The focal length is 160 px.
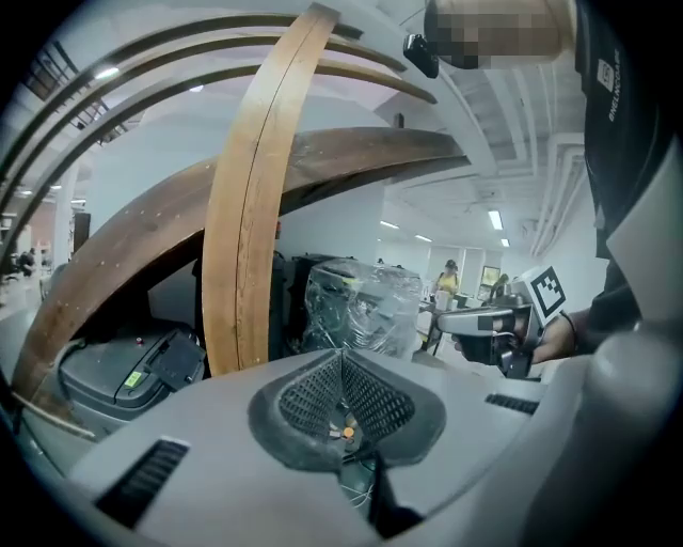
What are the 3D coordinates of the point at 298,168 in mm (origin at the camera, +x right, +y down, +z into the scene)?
(-152, -368, 507)

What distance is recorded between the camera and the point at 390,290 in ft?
2.743

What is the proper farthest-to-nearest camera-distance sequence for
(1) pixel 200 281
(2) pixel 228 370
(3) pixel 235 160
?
1. (1) pixel 200 281
2. (2) pixel 228 370
3. (3) pixel 235 160

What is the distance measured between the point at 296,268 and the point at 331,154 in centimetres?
127.0

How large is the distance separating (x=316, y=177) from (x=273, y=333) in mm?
1053

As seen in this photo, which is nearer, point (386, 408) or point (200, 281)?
point (386, 408)

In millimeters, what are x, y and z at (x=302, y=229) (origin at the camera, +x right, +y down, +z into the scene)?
(-478, -533, 1943)

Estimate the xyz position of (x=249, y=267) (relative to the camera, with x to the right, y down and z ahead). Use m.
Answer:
(-0.211, -0.010, 0.343)

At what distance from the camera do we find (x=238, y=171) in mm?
287

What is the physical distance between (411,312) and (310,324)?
645 millimetres

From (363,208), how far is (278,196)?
7.495 ft

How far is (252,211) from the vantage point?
0.324 meters

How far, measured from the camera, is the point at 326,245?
84.93 inches

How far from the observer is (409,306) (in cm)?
91.8

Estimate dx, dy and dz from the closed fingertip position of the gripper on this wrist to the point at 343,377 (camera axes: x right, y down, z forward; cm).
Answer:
(-0.7, 2.0, -0.9)

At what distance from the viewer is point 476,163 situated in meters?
1.287

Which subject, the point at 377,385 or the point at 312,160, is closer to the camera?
the point at 377,385

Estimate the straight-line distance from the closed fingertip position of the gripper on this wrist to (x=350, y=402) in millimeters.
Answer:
40

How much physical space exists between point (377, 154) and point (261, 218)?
0.655m

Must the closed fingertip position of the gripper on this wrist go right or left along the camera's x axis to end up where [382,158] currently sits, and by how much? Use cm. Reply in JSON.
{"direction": "right", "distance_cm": 19.6}

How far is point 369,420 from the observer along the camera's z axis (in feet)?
0.249

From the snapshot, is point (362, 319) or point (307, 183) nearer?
point (307, 183)

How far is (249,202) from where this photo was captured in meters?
0.316

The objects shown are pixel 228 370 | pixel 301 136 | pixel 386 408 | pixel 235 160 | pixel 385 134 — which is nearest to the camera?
pixel 386 408

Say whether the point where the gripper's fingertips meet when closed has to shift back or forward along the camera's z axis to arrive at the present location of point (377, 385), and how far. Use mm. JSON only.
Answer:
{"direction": "back", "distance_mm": 35}

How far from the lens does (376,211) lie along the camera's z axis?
2.587m

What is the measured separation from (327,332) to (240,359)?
601 mm
